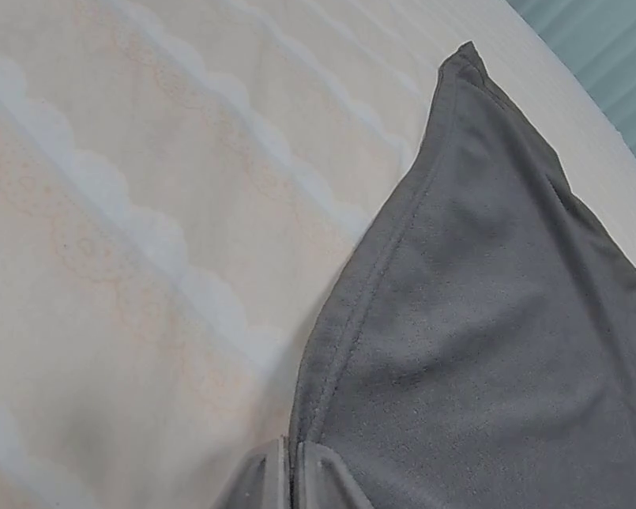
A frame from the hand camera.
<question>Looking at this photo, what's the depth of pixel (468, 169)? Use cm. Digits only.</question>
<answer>26.5</answer>
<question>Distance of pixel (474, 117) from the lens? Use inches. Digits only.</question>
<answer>12.6</answer>
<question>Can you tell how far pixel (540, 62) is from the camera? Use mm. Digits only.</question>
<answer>766</answer>
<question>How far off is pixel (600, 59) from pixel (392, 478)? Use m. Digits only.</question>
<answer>1.713</answer>
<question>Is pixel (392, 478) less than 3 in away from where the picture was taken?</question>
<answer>no</answer>
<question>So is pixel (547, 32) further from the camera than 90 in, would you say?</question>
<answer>no</answer>
